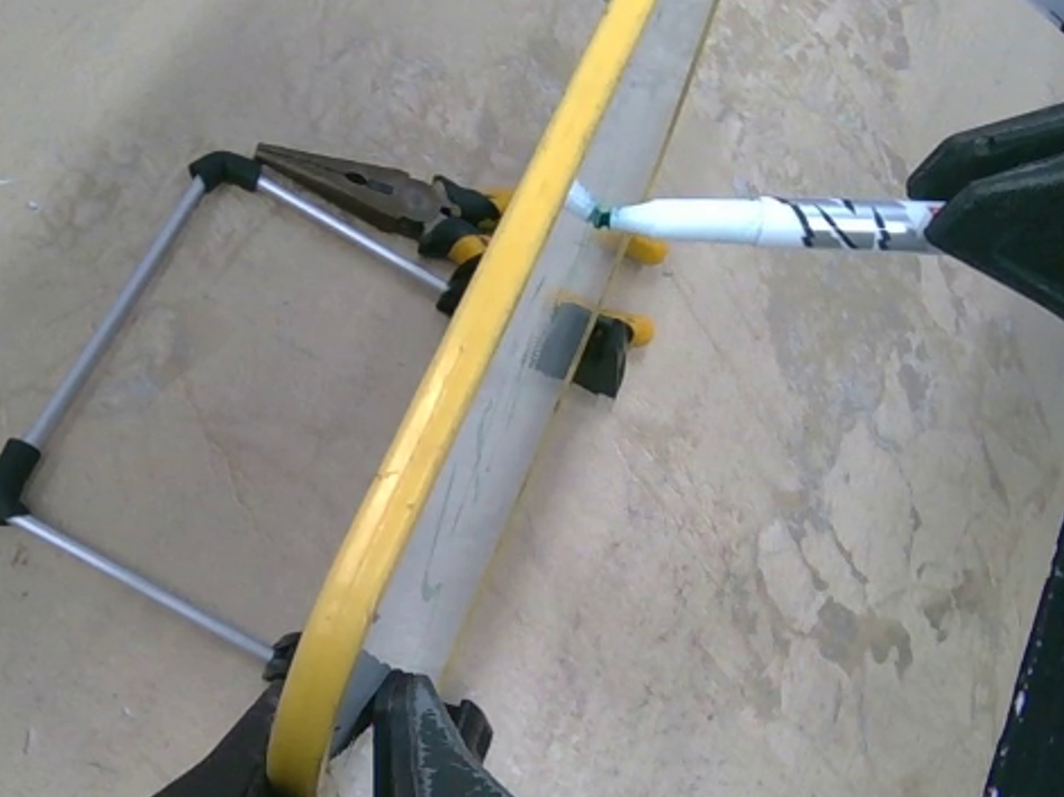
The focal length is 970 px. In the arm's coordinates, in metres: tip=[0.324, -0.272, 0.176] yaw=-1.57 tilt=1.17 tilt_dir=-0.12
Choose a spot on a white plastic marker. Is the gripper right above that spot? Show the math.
White plastic marker: at (764, 222)
Going straight down, the gripper lands at: (234, 769)
Error right in the image ≈ 0.078 m
Error up in the image ≈ 0.093 m
Image right, in the arm's axes = (cos(yaw), sin(yaw)) = (cos(-1.57), sin(-1.57)) = (0.001, -1.000)
Image up, in the arm's axes = (-sin(yaw), cos(yaw)) = (1.000, 0.001)
Move = error right × image right + error up × image up = 0.078 × (0.001, -1.000) + 0.093 × (1.000, 0.001) = (0.093, -0.078) m
Target = tip + move = (0.324, -0.272) + (0.093, -0.078) = (0.417, -0.350) m
Length of the move = √(0.093² + (-0.078)²) = 0.121 m
Lined up (within 0.02 m)? 0.121 ≥ 0.02, so no
